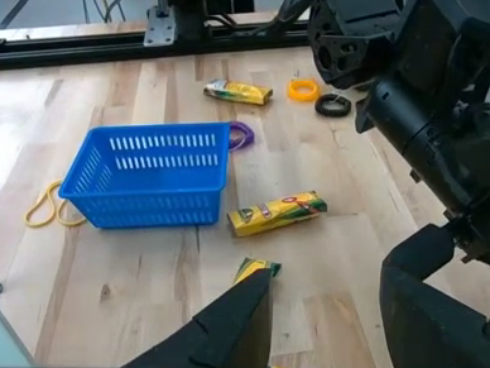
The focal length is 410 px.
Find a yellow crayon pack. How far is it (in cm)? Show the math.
Location: (256, 219)
Endpoints: (231, 225), (323, 201)
Size in pixels = sqrt((323 - 231)**2 + (225 - 201)**2) = 95 px
Physical size ~ 9.5 cm
Depth = focal length * physical size / size in pixels = 410 * 9.5 / 95 = 41.0 cm
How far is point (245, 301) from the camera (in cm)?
8.2
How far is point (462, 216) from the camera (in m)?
0.274
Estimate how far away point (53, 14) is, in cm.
319.0
